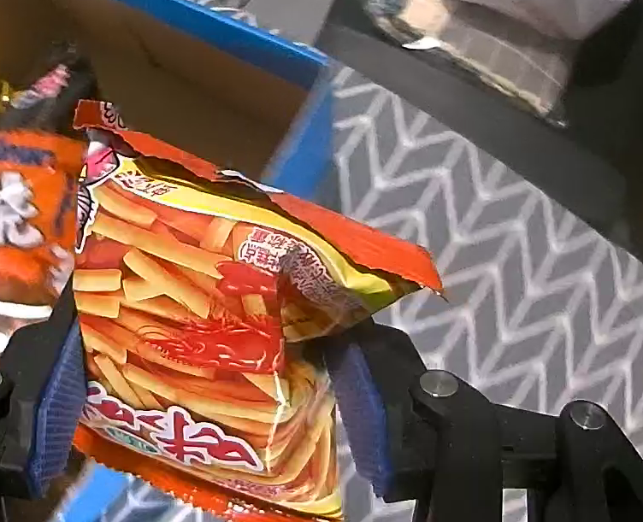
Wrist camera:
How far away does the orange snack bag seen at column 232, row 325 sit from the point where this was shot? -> 8.9 centimetres
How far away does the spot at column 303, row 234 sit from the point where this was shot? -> 8.6 centimetres
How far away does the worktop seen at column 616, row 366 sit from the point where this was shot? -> 28.0 centimetres
